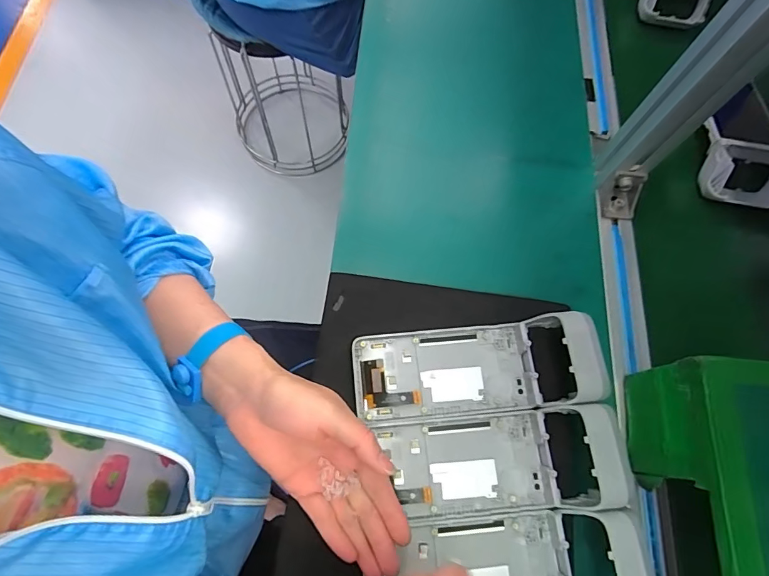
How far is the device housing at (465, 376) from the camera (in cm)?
37.8
